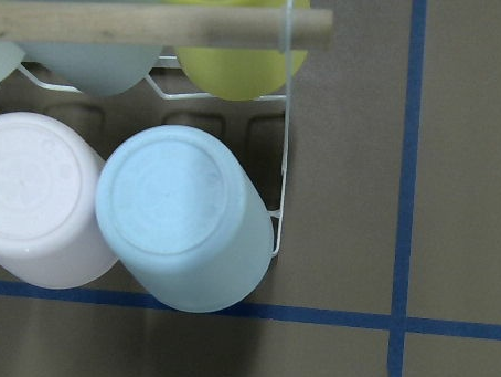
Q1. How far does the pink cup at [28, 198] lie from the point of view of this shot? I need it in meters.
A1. It's 0.192 m away.

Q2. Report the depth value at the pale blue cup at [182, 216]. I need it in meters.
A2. Depth: 0.185 m.

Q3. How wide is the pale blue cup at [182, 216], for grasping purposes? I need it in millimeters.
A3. I'd put it at 56 mm.

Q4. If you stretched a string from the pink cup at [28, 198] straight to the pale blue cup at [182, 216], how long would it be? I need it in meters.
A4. That's roughly 0.060 m.

